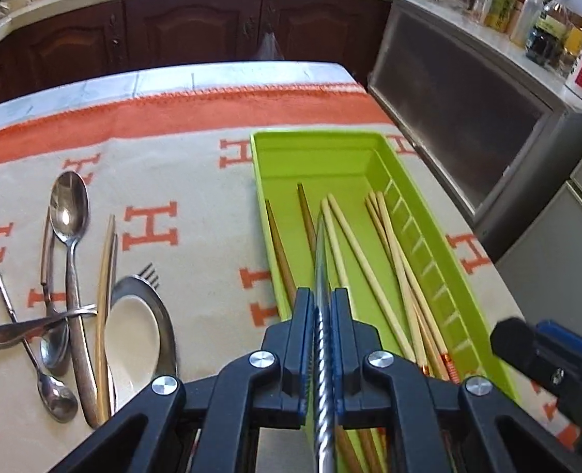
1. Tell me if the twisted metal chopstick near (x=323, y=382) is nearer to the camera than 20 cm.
yes
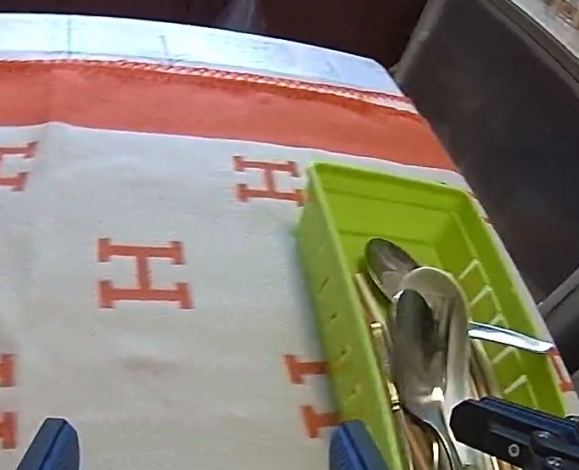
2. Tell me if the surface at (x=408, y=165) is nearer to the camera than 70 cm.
yes
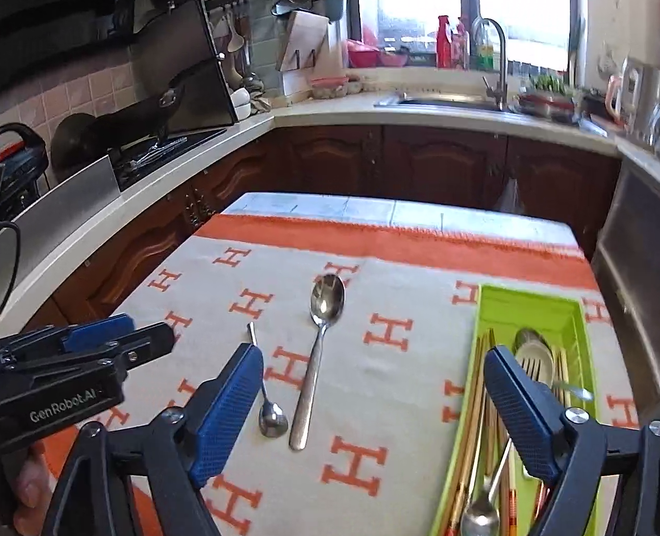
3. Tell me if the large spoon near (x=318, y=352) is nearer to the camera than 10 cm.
no
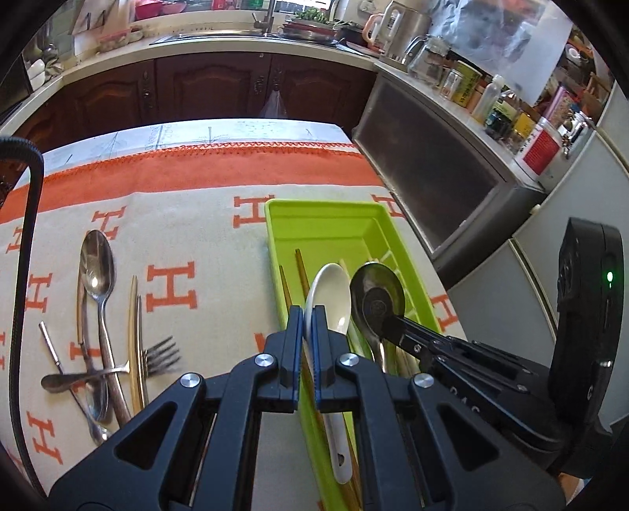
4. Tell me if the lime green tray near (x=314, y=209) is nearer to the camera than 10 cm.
no
